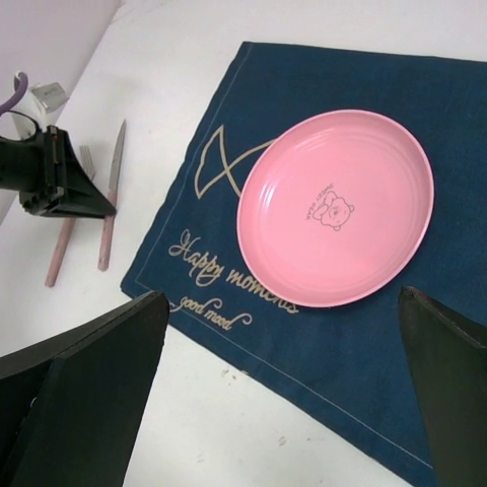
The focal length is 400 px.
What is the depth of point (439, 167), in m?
0.37
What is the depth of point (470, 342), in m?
0.09
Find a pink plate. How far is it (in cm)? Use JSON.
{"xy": [336, 205], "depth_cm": 40.0}
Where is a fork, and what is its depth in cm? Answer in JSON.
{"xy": [49, 278], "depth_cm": 57.3}
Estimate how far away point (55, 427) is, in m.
0.08
